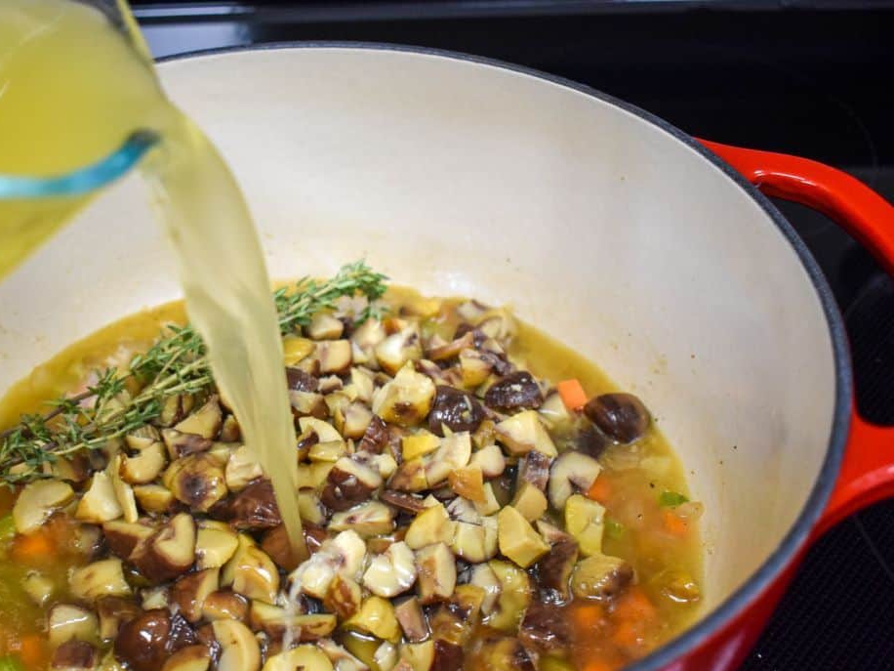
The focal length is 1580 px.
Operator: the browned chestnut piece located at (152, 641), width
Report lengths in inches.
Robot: About 0.8 in
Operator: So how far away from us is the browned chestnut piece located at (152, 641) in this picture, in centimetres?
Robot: About 40.8 cm
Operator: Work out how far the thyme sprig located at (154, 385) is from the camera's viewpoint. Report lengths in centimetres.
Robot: About 47.0 cm
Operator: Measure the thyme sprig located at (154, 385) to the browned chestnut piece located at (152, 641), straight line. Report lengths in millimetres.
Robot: About 91 mm
